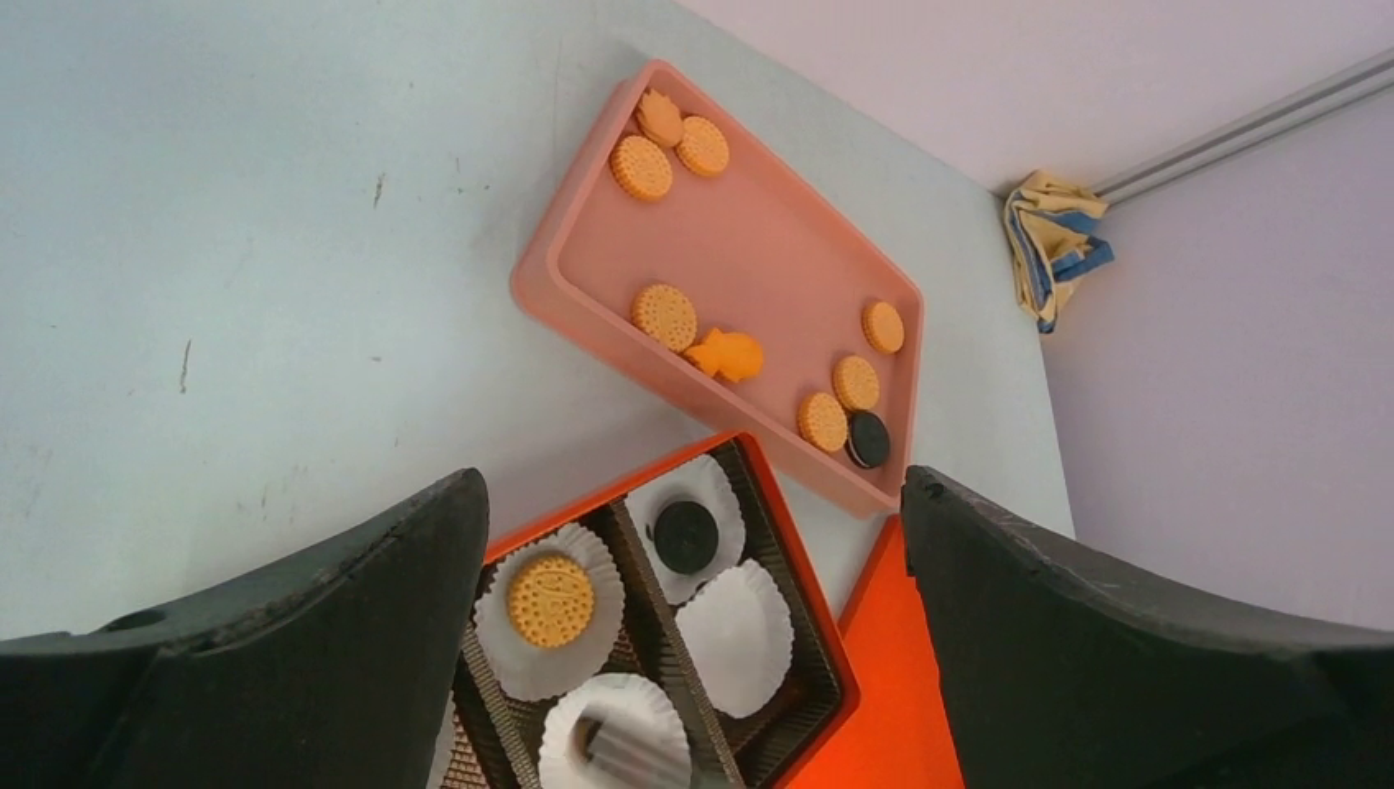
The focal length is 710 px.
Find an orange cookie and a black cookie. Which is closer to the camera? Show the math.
Orange cookie: pixel (641, 168), depth ≈ 49.4 cm
Black cookie: pixel (868, 439), depth ≈ 57.4 cm
Depths: 49.4 < 57.4
Closer: orange cookie
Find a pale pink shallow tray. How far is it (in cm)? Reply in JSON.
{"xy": [742, 239], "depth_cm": 56.1}
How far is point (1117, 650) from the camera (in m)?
0.073
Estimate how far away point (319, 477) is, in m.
0.345
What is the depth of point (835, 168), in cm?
69.3
